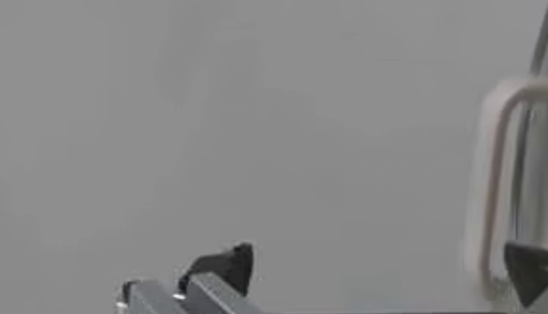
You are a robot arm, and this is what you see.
Query: What's the distance from my viewpoint to the surface at 61,122? A rough figure will do.
Result: Roughly 58 centimeters.
Query: What is the distance between the camera and the cover located at 541,181? A rough figure will do.
Result: Roughly 34 centimeters.
Query: If you stretched a string from the surface at 434,56 straight to the cover located at 541,181, how long would it be? A rough figure will do.
Result: Roughly 22 centimeters.
Query: Estimate how far from the lens the surface at 105,67 is. A rough figure will do.
Result: Roughly 56 centimeters.
Query: Distance between the surface at 61,122 and the surface at 436,78 please
A rough figure will do.
Result: Roughly 33 centimeters.
